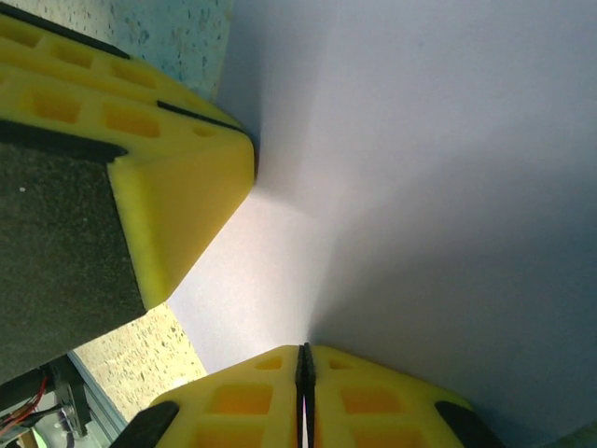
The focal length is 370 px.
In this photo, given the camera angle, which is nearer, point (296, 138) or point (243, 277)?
point (296, 138)

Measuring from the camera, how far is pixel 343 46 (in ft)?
0.218

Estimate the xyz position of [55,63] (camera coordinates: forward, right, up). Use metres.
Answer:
(0.069, -0.047, 0.031)

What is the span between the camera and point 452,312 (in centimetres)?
6.4

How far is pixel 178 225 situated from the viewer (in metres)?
0.068

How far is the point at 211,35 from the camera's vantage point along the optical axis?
90mm

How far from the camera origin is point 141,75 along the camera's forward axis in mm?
86

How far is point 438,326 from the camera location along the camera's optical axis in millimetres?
67

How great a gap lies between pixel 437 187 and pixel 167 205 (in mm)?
46

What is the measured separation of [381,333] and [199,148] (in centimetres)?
5.2

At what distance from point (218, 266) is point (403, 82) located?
7.7cm

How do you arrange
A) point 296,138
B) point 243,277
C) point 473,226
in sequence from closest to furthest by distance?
point 473,226 → point 296,138 → point 243,277

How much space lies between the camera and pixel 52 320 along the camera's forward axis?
0.065m

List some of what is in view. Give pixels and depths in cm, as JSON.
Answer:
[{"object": "paper", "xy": [429, 159], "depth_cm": 6.1}]

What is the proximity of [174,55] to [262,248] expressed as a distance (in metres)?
0.060

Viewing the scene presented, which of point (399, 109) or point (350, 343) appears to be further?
point (350, 343)

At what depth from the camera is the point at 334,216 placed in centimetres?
7.8

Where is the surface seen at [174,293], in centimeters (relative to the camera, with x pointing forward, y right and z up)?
(14.1, -4.8, -2.5)
